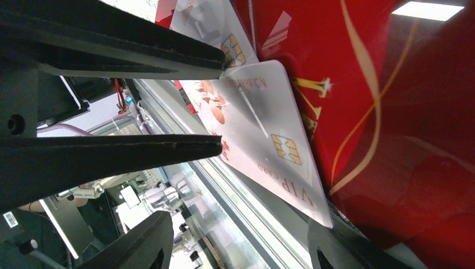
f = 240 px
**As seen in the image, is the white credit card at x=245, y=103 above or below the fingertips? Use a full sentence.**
The white credit card at x=245, y=103 appears above the fingertips in the image.

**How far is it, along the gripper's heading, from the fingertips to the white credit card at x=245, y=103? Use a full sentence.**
The along-axis distance from the fingertips to the white credit card at x=245, y=103 works out to 6 mm.

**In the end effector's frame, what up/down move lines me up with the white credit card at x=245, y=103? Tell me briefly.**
Move the gripper 47 mm up.

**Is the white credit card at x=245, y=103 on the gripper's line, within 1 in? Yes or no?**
no

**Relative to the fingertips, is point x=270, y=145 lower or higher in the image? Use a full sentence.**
In the image, point x=270, y=145 appears higher than the fingertips.

